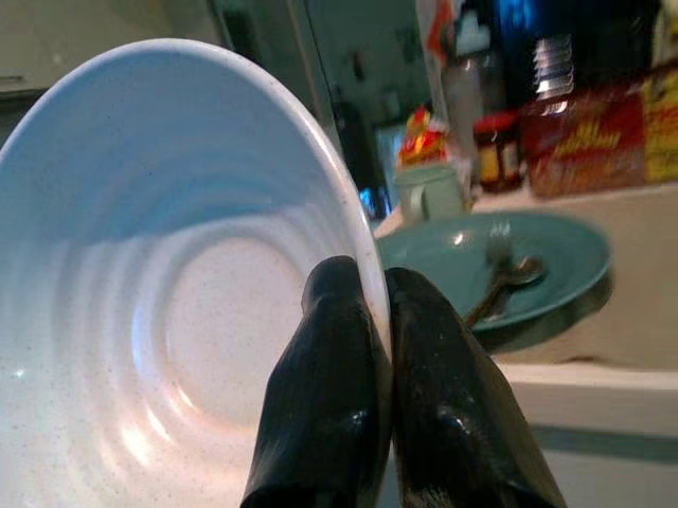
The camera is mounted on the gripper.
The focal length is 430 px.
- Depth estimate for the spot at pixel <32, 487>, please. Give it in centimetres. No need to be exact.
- 14 centimeters
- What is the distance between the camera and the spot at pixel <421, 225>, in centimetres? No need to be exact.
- 50 centimeters
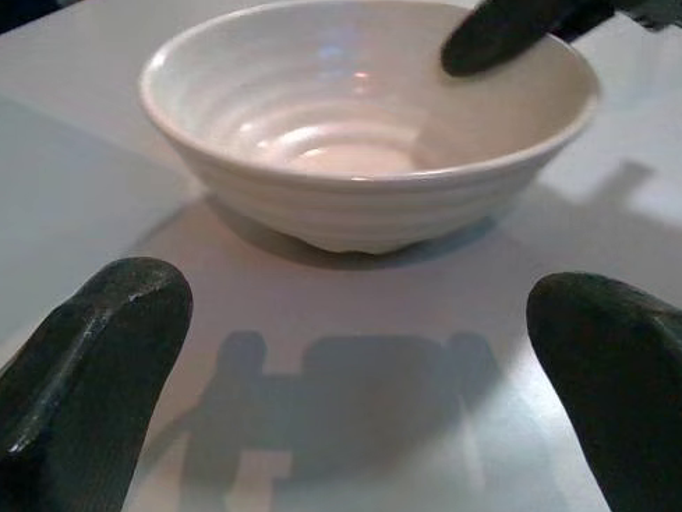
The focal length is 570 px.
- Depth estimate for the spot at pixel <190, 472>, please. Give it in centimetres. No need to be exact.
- 15 centimeters
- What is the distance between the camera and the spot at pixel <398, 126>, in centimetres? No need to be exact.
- 26 centimeters
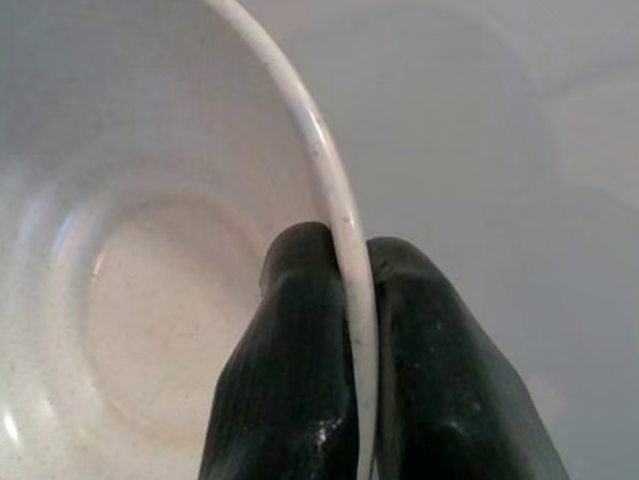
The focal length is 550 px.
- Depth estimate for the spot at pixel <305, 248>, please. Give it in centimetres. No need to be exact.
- 8 centimeters
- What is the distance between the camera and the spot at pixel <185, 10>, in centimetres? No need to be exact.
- 10 centimeters
